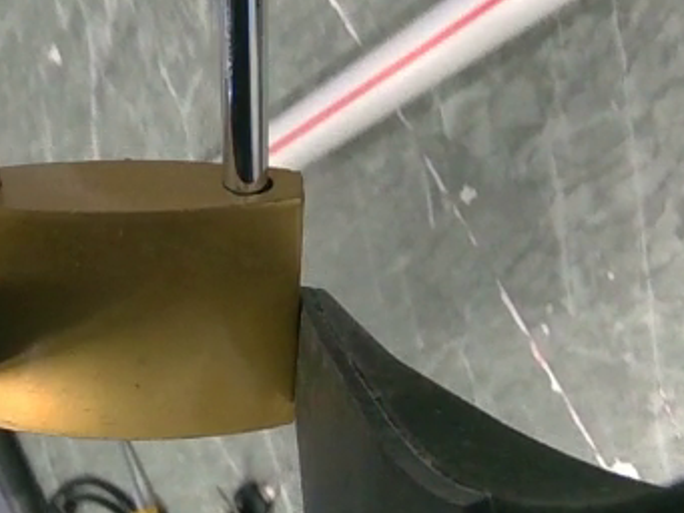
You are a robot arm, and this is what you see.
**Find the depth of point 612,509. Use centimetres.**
Approx. 4.7 cm

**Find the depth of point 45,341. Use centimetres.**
Approx. 13.3 cm

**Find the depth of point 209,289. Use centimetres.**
Approx. 13.4 cm

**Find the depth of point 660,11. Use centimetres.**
Approx. 30.4 cm

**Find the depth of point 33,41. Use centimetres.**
Approx. 48.5 cm

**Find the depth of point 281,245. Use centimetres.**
Approx. 13.4 cm

